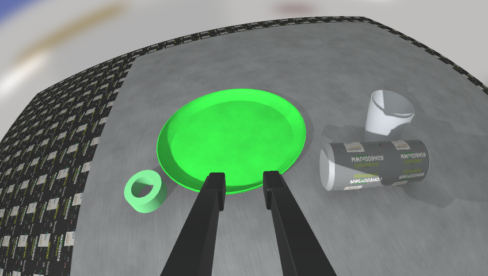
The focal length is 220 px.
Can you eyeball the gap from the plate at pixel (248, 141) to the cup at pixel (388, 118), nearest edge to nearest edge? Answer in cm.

8.7

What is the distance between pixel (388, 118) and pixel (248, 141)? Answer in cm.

18.6

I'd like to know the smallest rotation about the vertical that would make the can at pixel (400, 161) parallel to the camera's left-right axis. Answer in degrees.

4

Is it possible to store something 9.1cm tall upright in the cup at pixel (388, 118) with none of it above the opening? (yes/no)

no

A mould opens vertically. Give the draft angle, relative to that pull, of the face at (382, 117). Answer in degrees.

2

